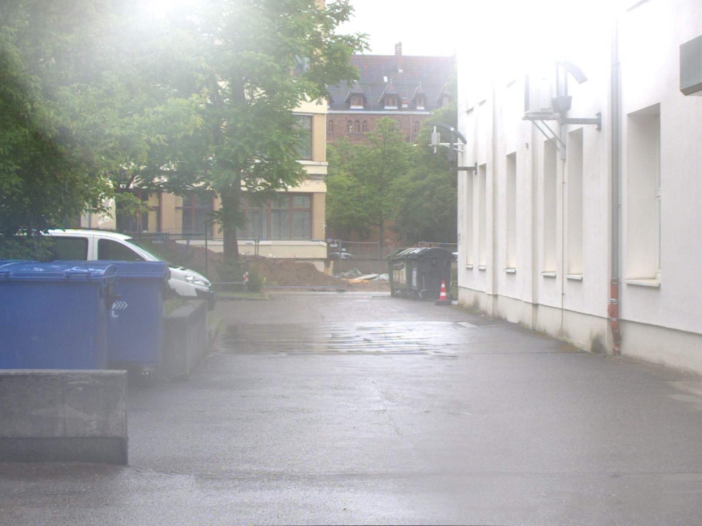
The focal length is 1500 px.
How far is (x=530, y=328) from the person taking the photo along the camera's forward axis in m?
27.0

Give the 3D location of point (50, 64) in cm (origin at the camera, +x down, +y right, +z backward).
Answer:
(-265, -403, -2022)

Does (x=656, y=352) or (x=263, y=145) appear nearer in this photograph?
(x=656, y=352)

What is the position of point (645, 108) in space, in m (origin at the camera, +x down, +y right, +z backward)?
(-2.09, 3.98, -20.29)

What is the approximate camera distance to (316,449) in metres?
11.3

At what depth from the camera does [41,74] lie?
65.2ft

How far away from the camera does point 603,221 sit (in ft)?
73.1

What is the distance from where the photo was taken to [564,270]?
2577cm

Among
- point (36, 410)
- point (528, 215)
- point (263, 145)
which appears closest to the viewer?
point (36, 410)

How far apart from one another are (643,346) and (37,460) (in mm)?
12767

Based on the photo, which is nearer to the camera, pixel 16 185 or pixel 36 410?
pixel 36 410

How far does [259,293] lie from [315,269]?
2691cm

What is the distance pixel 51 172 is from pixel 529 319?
11586mm

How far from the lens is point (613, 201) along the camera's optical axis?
21.6 m

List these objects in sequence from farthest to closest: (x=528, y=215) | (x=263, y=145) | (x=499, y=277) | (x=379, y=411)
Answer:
(x=263, y=145) > (x=499, y=277) > (x=528, y=215) > (x=379, y=411)

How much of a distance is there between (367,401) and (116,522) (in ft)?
23.6

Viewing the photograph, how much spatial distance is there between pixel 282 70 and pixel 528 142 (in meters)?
17.8

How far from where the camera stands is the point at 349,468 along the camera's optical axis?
32.9 feet

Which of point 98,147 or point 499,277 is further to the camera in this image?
point 499,277

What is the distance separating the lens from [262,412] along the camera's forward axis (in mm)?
14066

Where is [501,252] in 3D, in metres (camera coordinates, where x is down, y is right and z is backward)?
(-0.22, 3.15, -31.50)

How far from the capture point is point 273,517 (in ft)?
26.7

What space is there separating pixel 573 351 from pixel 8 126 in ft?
29.1
